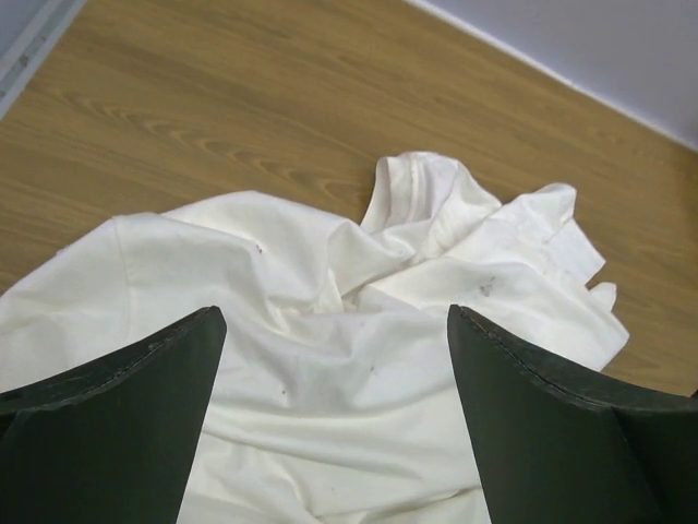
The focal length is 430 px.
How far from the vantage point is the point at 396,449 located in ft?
1.100

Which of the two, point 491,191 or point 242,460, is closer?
point 242,460

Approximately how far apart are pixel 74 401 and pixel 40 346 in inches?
9.84

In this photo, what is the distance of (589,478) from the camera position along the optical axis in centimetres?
6.3

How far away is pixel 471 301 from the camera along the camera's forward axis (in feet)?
1.330

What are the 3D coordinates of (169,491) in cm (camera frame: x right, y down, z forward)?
(-4.5, 5.6, 10.5)

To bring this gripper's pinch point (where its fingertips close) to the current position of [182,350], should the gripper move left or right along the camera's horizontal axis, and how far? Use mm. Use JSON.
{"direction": "left", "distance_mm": 39}

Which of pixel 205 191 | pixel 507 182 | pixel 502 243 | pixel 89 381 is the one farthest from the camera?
pixel 507 182

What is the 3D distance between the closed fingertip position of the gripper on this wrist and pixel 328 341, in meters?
0.193

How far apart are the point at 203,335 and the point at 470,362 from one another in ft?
0.261

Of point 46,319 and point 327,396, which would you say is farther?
point 327,396

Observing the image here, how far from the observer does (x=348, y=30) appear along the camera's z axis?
19.10 inches

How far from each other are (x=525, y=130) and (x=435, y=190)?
237mm

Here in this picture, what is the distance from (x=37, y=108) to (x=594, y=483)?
1.389 ft

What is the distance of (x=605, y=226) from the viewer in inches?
20.54

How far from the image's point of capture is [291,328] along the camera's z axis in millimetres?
341

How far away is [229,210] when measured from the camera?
0.330m

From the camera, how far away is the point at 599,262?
49.2cm

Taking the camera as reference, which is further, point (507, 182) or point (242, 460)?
point (507, 182)

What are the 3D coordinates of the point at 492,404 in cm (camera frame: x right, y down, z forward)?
(3.4, 3.3, 10.3)

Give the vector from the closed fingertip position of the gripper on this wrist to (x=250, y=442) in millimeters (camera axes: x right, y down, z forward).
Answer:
(-66, 108, 153)

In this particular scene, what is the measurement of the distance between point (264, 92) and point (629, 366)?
1.562 ft

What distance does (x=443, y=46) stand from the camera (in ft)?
1.751

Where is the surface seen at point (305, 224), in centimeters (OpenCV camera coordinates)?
(-3.6, -3.5, 33.5)

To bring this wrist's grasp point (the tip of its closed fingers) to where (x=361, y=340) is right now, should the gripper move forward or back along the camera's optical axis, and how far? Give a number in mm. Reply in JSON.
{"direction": "forward", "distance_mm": 182}

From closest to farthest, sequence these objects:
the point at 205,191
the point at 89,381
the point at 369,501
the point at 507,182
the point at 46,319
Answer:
the point at 89,381, the point at 46,319, the point at 369,501, the point at 205,191, the point at 507,182

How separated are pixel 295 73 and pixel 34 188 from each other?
0.843 feet
